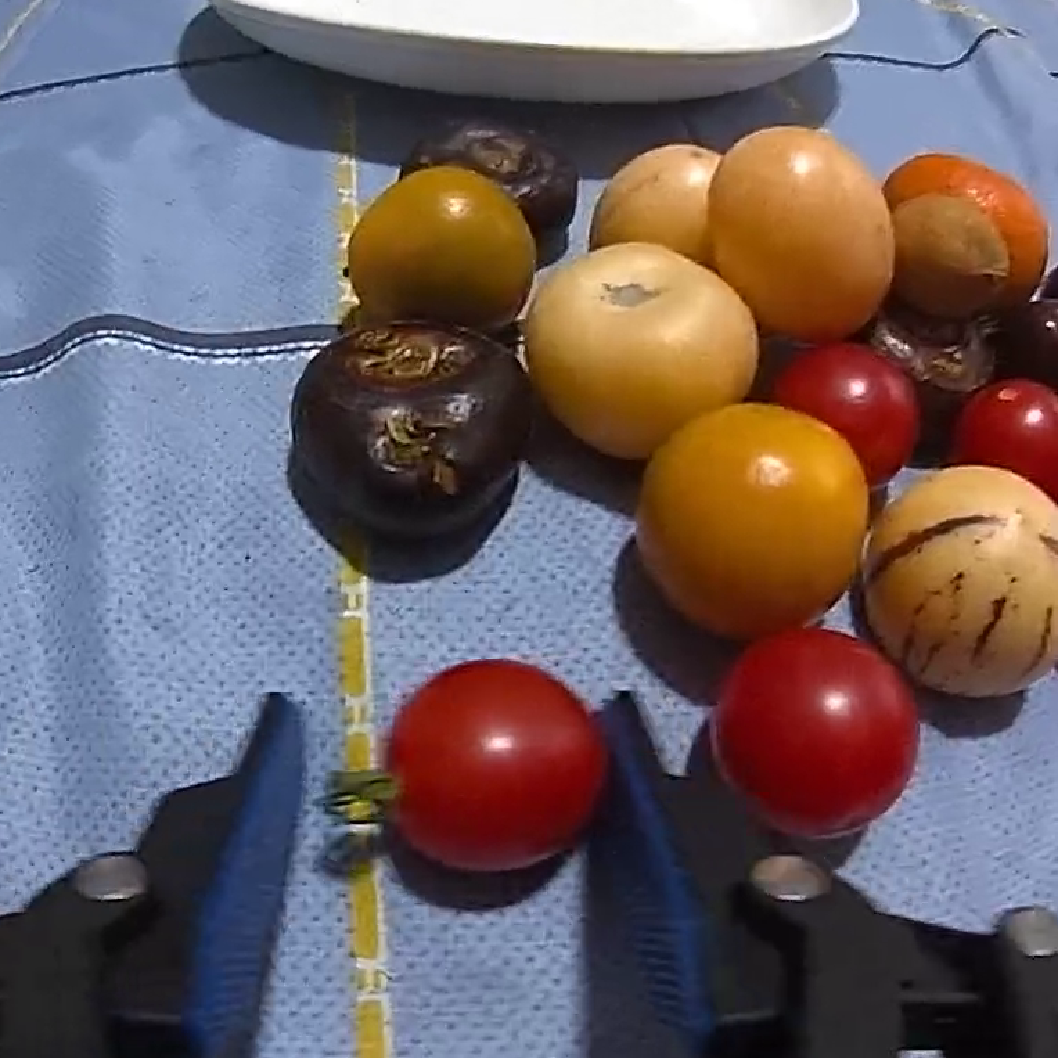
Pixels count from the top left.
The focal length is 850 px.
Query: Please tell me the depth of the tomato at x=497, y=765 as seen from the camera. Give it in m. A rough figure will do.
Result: 0.10 meters
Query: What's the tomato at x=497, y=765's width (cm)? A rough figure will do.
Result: 3 centimeters
